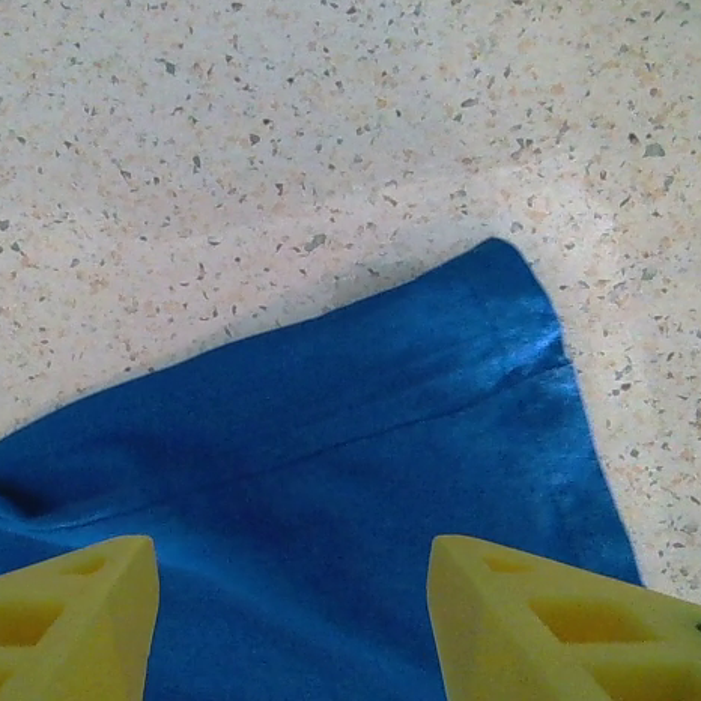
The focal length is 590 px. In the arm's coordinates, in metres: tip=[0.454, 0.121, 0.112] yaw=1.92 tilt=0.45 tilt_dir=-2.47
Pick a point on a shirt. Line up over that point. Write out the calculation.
Shirt: pixel (402, 446)
Where the gripper would land: (337, 443)
Error right in the picture ≈ 0.020 m
Error up in the picture ≈ 0.000 m
Picture right, in the arm's axes = (cos(yaw), sin(yaw)) = (cos(1.92), sin(1.92)) = (-0.342, 0.940)
Picture up, in the arm's axes = (-sin(yaw), cos(yaw)) = (-0.940, -0.342)
Move = error right * picture right + error up * picture up = 0.020 * (-0.342, 0.940) + 0.000 * (-0.940, -0.342) = (-0.007, 0.019) m
New position = tip + move = (0.454, 0.121) + (-0.007, 0.019) = (0.447, 0.140) m
Distance to move = sqrt((-0.007)^2 + 0.019^2) = 0.02025 m
Already lined up (within 0.02 m)? 0.02025 >= 0.02, so no
